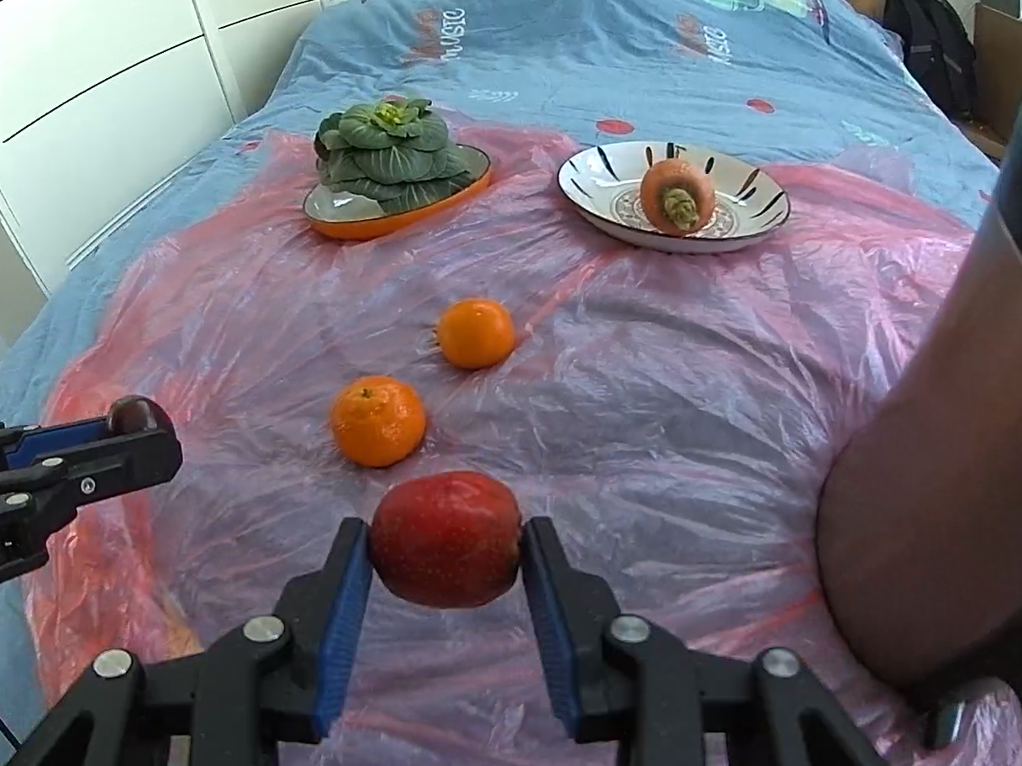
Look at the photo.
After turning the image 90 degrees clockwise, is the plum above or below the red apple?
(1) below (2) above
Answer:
(2) above
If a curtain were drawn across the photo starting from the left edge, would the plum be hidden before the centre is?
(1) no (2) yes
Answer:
(2) yes
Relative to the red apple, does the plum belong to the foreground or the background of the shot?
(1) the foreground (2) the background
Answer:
(2) the background
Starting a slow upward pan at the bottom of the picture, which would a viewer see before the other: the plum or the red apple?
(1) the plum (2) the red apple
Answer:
(2) the red apple
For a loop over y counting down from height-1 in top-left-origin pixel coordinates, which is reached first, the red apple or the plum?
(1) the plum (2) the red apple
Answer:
(2) the red apple
